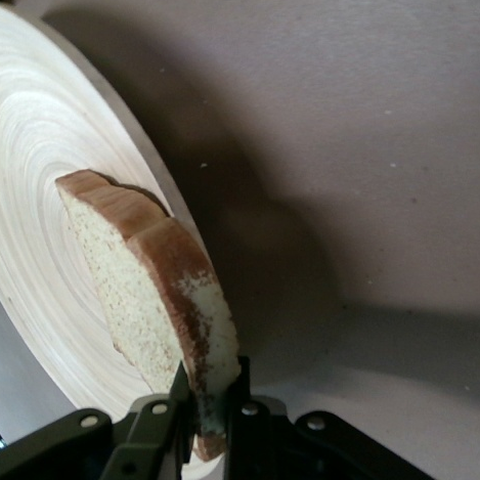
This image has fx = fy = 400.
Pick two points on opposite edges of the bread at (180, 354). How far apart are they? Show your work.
Physical size ≈ 10.6 cm
Edge pixels: (120, 186), (217, 455)
Apparent size = √((217 - 120)² + (455 - 186)²) = 286 px
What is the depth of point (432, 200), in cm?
12.1
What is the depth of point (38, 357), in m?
0.338
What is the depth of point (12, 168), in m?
0.264
